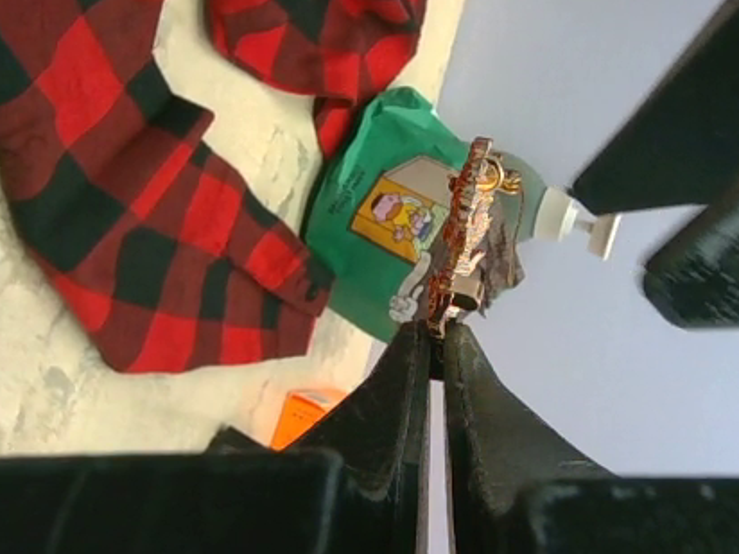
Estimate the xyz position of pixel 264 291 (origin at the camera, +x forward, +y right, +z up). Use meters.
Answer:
(0.476, -0.068, -0.009)

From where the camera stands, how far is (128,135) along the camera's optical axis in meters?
0.319

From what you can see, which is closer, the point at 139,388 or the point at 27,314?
the point at 27,314

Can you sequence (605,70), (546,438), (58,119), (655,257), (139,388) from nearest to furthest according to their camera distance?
1. (546,438)
2. (655,257)
3. (58,119)
4. (139,388)
5. (605,70)

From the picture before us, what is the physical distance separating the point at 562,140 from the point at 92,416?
1.577ft

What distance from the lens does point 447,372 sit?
0.113 metres

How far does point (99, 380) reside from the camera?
0.373 m

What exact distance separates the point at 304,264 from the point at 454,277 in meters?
0.354

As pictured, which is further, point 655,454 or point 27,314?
point 655,454

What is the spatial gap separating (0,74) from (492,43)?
522mm

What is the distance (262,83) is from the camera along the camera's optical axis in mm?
417

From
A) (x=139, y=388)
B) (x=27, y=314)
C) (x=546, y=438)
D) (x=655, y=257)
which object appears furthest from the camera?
(x=139, y=388)

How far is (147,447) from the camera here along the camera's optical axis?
432 mm

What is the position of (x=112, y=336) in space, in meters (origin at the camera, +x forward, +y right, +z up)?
(0.351, -0.122, -0.028)

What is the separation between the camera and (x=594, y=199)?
0.198 meters

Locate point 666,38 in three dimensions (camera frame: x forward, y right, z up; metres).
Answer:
(0.620, 0.274, 0.221)

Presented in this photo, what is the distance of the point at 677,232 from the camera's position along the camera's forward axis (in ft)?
0.360

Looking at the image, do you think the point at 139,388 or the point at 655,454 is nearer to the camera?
the point at 139,388

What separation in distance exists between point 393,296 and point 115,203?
0.229 m

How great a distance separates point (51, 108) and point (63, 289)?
8.0 cm

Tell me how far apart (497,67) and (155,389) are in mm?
452

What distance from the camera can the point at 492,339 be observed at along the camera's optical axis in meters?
0.710

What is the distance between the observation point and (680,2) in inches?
24.12
